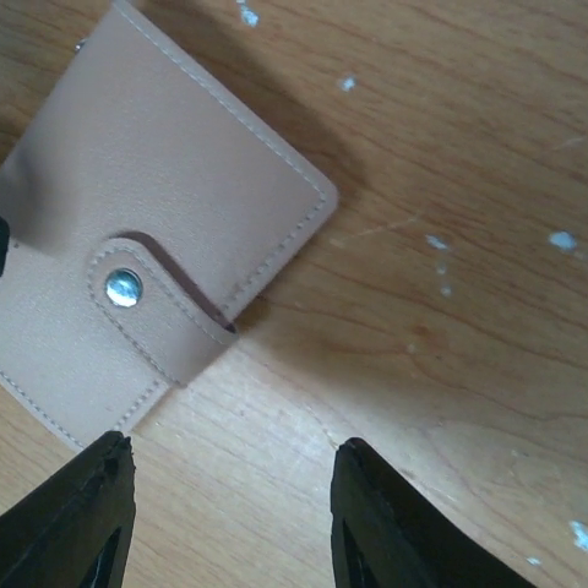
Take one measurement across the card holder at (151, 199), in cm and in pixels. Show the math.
Real size ≈ 7.5 cm
Edge pixels: (10, 156), (232, 324)
Apparent size = √((232 - 10)² + (324 - 156)²) = 278 px
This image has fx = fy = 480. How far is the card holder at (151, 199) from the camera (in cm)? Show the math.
Distance from the camera = focal length × real size / apparent size = 480 × 7.5 / 278 = 12.9 cm
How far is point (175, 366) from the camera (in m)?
0.124
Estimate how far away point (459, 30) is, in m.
0.111
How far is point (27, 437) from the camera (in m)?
0.165
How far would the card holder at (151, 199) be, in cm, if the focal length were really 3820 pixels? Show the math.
Distance from the camera = focal length × real size / apparent size = 3820 × 7.5 / 278 = 103.1 cm
